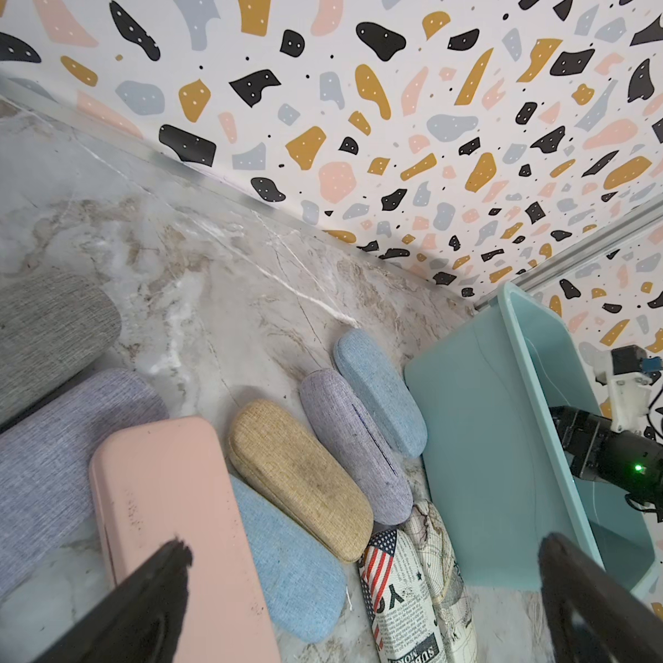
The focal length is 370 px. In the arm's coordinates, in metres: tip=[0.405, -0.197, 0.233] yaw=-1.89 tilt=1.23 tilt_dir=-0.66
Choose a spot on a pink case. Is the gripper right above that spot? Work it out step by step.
Pink case: pixel (176, 517)
Going straight down, the gripper lands at: (116, 601)
Offset right in the picture ~ 0.004 m
Offset up in the picture ~ 0.035 m
Picture right, in the arm's axes = (cos(yaw), sin(yaw)) = (cos(-1.89), sin(-1.89)) = (-0.314, -0.949)
Picture up, in the arm's axes = (-sin(yaw), cos(yaw)) = (0.949, -0.314)
Move = offset right * picture right + offset up * picture up = 0.004 * (-0.314, -0.949) + 0.035 * (0.949, -0.314) = (0.032, -0.015) m
New position = tip + move = (0.405, -0.197) + (0.032, -0.015) = (0.437, -0.212) m
Distance to move = sqrt(0.032**2 + (-0.015)**2) = 0.035 m
Lined up (within 0.02 m)? 0.035 >= 0.02, so no
